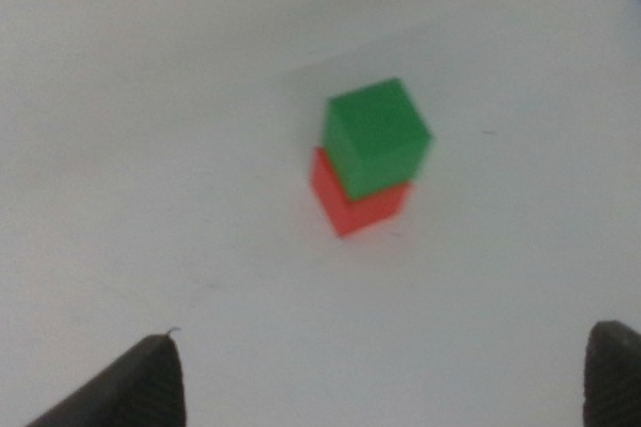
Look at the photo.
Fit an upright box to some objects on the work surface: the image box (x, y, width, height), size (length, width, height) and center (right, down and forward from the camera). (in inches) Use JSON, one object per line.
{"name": "red cube", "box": [312, 147, 99, 91], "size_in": [2.6, 1.3, 2.1], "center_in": [0.9, -0.3, 17.6]}

